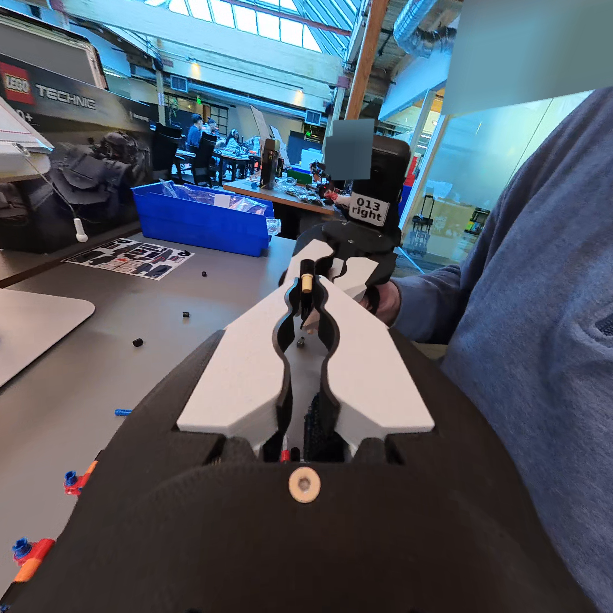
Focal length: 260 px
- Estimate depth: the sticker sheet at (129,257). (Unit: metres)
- Approximately 0.489m
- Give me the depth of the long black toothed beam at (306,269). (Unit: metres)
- Approximately 0.145m
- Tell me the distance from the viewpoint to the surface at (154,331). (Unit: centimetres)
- Approximately 32.8cm
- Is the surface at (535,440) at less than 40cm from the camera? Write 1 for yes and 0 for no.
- 1
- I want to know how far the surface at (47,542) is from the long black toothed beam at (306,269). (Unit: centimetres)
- Approximately 20.0cm
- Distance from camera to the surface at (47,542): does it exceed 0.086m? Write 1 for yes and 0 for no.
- 1
